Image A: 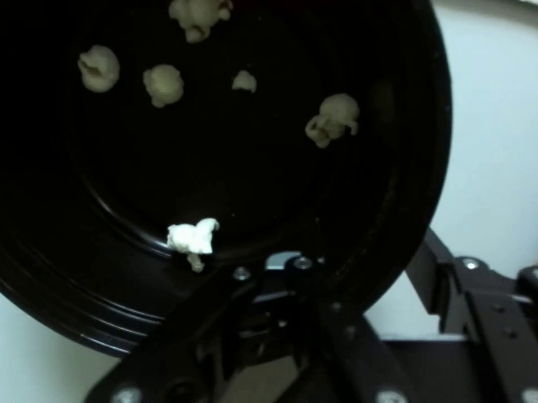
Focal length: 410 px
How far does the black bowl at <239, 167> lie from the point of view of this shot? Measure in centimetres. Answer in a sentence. The depth of the black bowl at <239, 167> is 18.9 centimetres.
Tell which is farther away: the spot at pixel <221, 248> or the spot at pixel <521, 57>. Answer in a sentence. Checking the spot at pixel <221, 248> against the spot at pixel <521, 57>, the farther from the camera turns out to be the spot at pixel <221, 248>.
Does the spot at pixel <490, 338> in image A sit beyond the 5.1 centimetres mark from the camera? yes
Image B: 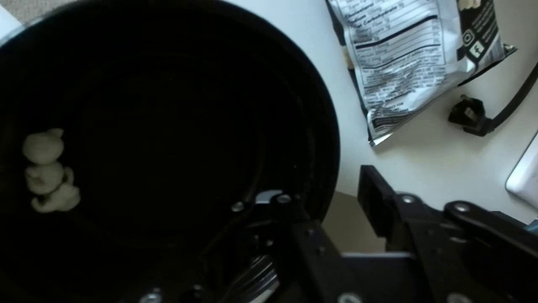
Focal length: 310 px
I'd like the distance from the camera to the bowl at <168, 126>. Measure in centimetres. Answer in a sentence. Seen from the camera, the bowl at <168, 126> lies at a depth of 18.7 centimetres.
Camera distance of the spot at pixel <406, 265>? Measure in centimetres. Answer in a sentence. The spot at pixel <406, 265> has a depth from the camera of 9.1 centimetres.
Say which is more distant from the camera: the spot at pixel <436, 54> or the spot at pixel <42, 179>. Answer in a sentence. When the spot at pixel <436, 54> and the spot at pixel <42, 179> are compared by camera distance, the farther is the spot at pixel <436, 54>.
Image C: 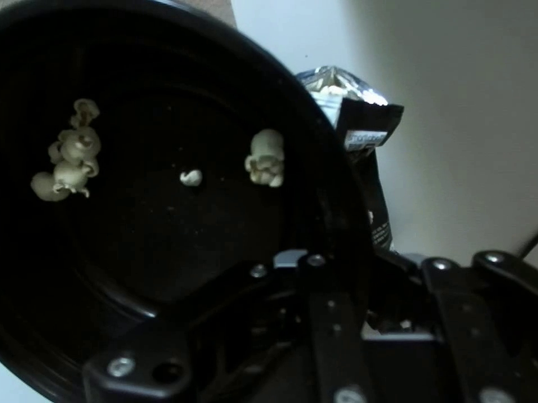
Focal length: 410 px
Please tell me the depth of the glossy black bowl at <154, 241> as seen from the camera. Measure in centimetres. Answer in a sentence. The glossy black bowl at <154, 241> appears at a camera distance of 19.8 centimetres.
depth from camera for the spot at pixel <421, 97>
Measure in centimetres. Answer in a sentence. The spot at pixel <421, 97> appears at a camera distance of 30.5 centimetres.
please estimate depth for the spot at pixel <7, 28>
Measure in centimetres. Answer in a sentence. Seen from the camera, the spot at pixel <7, 28> lies at a depth of 13.0 centimetres.
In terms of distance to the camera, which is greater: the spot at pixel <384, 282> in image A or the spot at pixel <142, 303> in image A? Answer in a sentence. Of the spot at pixel <384, 282> in image A and the spot at pixel <142, 303> in image A, the one sitting further away is the spot at pixel <142, 303> in image A.
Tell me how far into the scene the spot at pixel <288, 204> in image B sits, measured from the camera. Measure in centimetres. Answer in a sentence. The distance between the lens and the spot at pixel <288, 204> in image B is 12.6 centimetres.
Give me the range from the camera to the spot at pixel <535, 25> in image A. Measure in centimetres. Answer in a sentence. The camera sees the spot at pixel <535, 25> in image A at a depth of 16.2 centimetres.
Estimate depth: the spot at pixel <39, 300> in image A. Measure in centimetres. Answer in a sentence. From the lens, the spot at pixel <39, 300> in image A is about 16.5 centimetres away.
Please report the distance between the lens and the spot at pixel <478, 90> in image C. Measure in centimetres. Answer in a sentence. Looking through the camera, the spot at pixel <478, 90> in image C is about 31.7 centimetres away.
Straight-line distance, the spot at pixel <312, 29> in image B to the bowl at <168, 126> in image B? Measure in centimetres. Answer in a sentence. Going straight from the spot at pixel <312, 29> in image B to the bowl at <168, 126> in image B covers 11.5 centimetres.
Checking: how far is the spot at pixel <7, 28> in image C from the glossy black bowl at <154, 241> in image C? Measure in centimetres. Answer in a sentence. Taking depth into account, the spot at pixel <7, 28> in image C and the glossy black bowl at <154, 241> in image C are 10.6 centimetres apart.
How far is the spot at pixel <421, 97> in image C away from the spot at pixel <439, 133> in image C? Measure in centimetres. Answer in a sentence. In the real scene, the spot at pixel <421, 97> in image C and the spot at pixel <439, 133> in image C are separated by 3.6 centimetres, point to point.
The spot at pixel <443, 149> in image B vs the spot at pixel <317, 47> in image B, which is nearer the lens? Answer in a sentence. Of the spot at pixel <443, 149> in image B and the spot at pixel <317, 47> in image B, the shallower in depth is the spot at pixel <317, 47> in image B.
